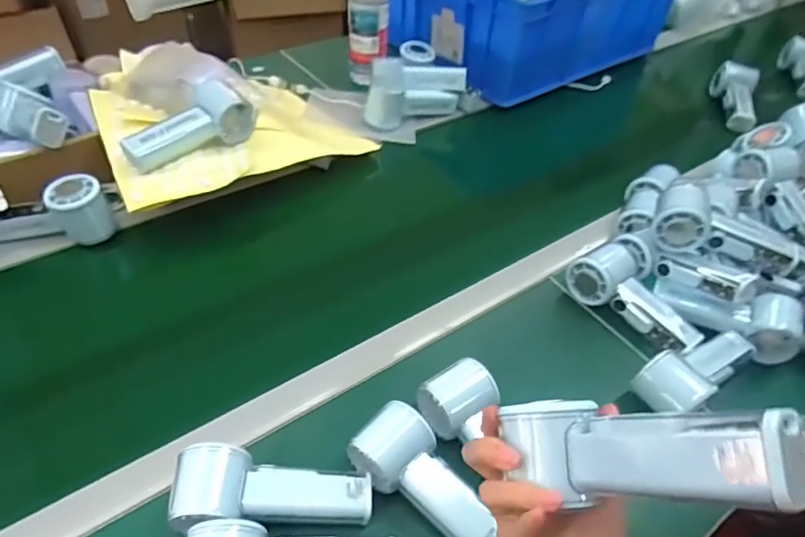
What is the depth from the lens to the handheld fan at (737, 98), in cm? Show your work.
Edges: (734, 61), (734, 133)
Actual size across the line of sight ≈ 12.5 cm
Apparent size = 133 - 61 = 72 px
Focal length ≈ 540 px
Depth = focal length * actual size / apparent size = 540 * 12.5 / 72 = 93.8 cm
